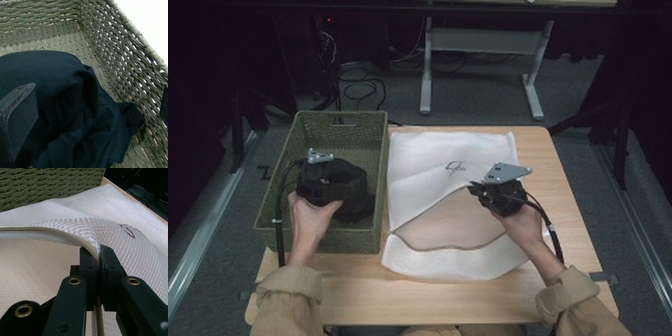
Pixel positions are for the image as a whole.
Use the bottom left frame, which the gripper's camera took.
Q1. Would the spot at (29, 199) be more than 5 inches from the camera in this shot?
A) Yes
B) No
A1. A) Yes

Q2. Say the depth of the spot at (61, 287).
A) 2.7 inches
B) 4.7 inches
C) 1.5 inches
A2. A) 2.7 inches

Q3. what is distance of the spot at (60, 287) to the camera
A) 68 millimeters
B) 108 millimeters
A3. A) 68 millimeters

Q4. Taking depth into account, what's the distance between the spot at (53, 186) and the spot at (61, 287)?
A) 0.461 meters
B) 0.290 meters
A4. B) 0.290 meters

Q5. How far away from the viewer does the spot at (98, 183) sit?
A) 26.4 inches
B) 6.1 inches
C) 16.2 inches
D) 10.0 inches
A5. C) 16.2 inches

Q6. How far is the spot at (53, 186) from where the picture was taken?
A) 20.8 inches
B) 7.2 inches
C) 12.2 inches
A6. C) 12.2 inches

